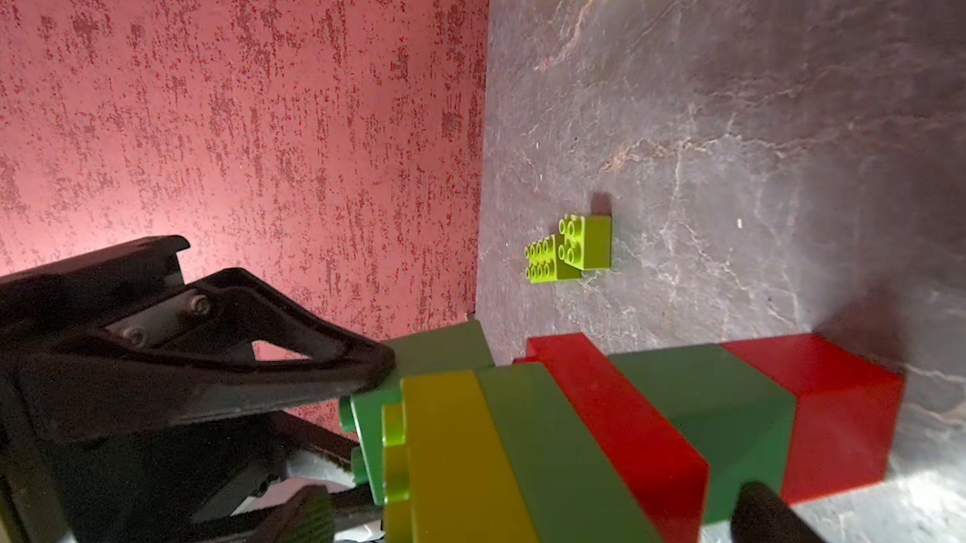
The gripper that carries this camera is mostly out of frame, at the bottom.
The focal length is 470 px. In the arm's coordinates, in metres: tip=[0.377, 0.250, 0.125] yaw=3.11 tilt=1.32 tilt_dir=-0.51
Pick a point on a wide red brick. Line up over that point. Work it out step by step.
Wide red brick: pixel (617, 419)
Spot straight below the gripper: (932, 454)
Gap right in the image ≈ -0.005 m
Gap up in the image ≈ 0.015 m
Image right, in the arm's axes = (cos(yaw), sin(yaw)) = (cos(3.11), sin(3.11)) = (-1.000, 0.032)
Image up, in the arm's axes = (-sin(yaw), cos(yaw)) = (-0.032, -1.000)
Move = gap right × image right + gap up × image up = -0.005 × (-1.000, 0.032) + 0.015 × (-0.032, -1.000) = (0.005, -0.015) m
Target = tip + move = (0.377, 0.250) + (0.005, -0.015) = (0.382, 0.235) m
Distance to move = √(0.005² + (-0.015)²) = 0.016 m
Lined up to begin with (within 0.02 m)? 0.016 < 0.02, so yes
